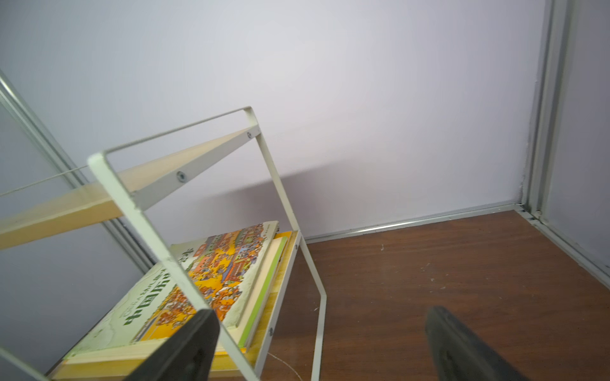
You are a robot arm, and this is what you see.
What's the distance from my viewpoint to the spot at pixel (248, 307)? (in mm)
~251 millimeters

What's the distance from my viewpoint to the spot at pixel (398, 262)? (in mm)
~472 millimeters

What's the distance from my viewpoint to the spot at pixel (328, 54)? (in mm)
~434 millimeters

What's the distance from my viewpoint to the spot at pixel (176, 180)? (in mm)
~152 millimeters

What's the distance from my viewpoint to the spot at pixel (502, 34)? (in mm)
~381 millimeters

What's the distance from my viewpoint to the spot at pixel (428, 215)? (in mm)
~557 millimeters

